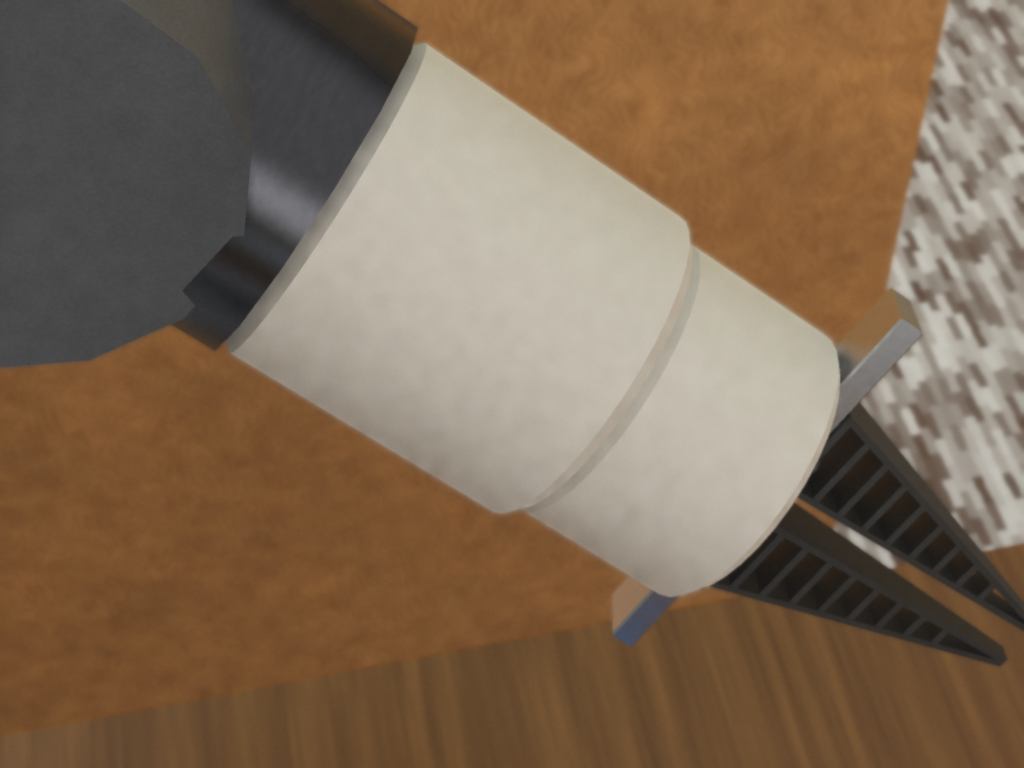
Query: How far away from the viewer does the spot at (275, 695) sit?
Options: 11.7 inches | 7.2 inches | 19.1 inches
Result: 19.1 inches
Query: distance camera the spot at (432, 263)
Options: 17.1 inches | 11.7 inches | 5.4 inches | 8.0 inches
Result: 11.7 inches
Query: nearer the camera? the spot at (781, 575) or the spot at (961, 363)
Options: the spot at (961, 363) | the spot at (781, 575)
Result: the spot at (781, 575)
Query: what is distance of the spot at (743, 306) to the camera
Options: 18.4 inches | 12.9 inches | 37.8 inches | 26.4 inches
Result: 12.9 inches
